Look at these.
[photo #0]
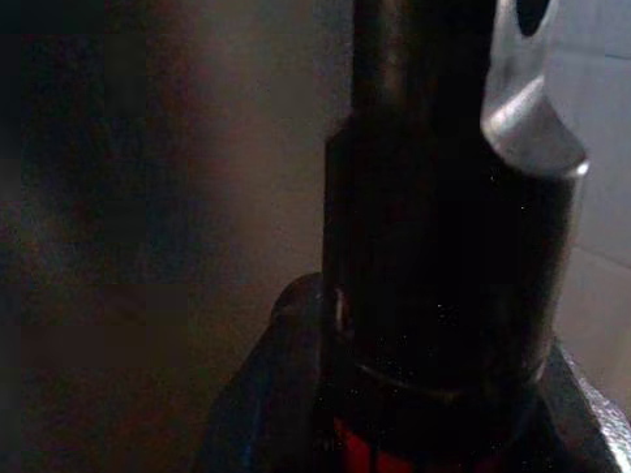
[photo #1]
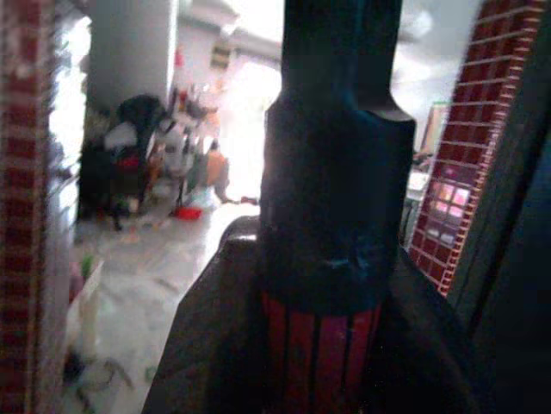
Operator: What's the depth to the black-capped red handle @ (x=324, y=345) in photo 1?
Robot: ~5.8 cm
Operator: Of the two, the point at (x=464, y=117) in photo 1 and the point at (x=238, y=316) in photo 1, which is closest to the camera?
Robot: The point at (x=238, y=316) in photo 1
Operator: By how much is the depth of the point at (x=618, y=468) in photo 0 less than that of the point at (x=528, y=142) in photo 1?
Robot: 75.0 cm
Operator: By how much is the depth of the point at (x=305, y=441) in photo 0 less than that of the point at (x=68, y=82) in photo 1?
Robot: 53.3 cm
